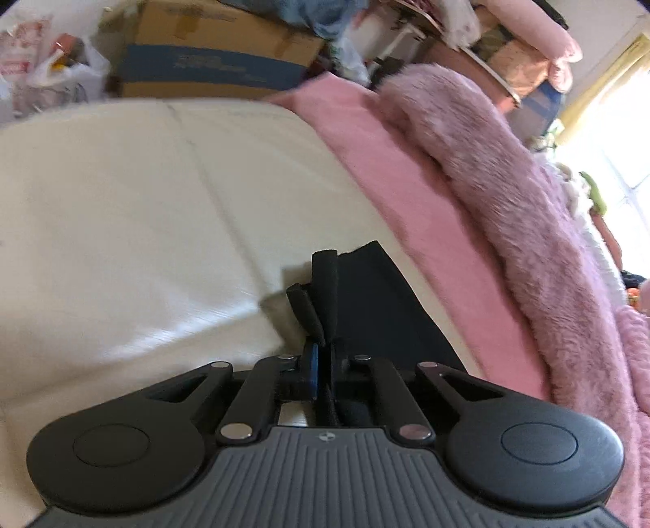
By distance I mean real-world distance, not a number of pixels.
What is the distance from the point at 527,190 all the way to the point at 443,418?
33.1 centimetres

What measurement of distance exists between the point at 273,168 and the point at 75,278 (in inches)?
7.83

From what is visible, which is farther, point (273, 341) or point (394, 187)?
point (394, 187)

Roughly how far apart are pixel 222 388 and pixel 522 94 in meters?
1.858

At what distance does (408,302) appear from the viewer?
0.783 feet

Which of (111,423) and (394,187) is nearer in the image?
(111,423)

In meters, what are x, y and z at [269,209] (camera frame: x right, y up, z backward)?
(-0.048, 0.049, -0.245)

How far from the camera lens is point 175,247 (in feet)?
0.598

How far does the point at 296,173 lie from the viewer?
0.950 ft

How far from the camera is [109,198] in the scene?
6.66 inches

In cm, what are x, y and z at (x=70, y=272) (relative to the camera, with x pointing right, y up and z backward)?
(-15.2, -0.3, -13.2)

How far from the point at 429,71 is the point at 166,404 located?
0.455 metres

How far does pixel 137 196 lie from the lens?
18.3 centimetres

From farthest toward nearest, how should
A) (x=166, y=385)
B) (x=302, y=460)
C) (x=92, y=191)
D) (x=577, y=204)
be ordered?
(x=577, y=204) → (x=92, y=191) → (x=166, y=385) → (x=302, y=460)

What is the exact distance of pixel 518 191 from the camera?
29.5 cm

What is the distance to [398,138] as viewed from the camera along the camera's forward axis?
0.368 m

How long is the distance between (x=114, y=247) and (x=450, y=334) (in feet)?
0.990

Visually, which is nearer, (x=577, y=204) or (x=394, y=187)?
(x=394, y=187)

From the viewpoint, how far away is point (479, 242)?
328 mm

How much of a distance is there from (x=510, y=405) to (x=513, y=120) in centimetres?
204.0

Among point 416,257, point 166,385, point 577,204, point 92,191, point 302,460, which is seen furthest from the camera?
point 577,204

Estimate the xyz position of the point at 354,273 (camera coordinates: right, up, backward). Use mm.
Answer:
(21, -4, -234)

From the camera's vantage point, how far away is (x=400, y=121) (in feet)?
1.171
